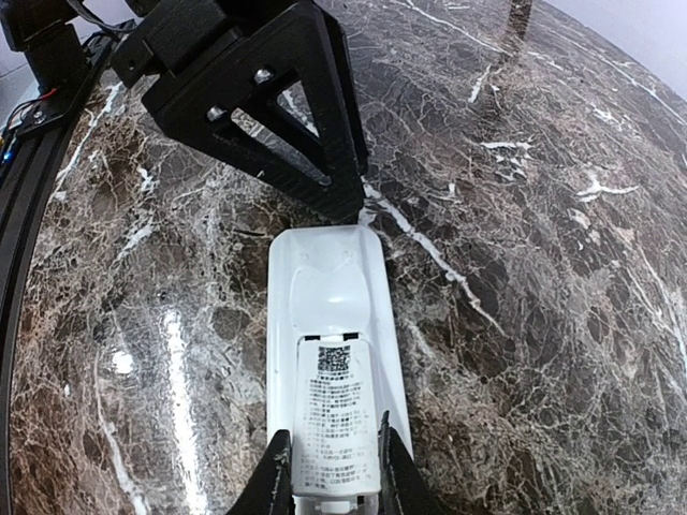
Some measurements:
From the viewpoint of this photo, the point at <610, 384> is 129 millimeters away.
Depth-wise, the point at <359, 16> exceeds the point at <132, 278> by 194 millimeters.
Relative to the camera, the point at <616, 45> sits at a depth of 402 millimeters.
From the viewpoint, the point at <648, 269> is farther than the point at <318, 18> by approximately 66 millimeters.
